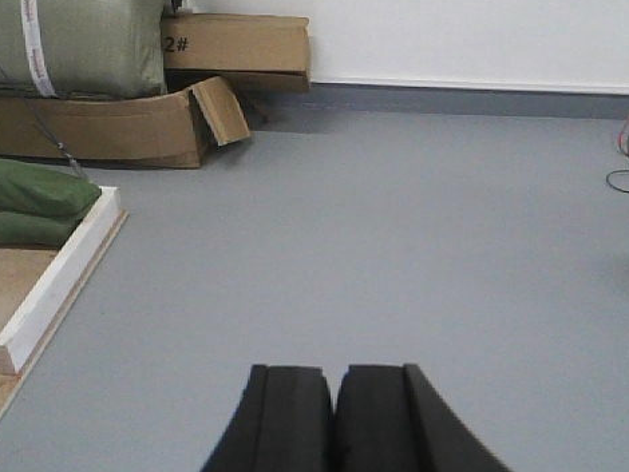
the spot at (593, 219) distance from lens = 192 cm
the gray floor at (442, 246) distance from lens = 179 cm
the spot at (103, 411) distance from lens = 130 cm
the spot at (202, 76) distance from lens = 227 cm
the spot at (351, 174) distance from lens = 215 cm
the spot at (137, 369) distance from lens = 140 cm
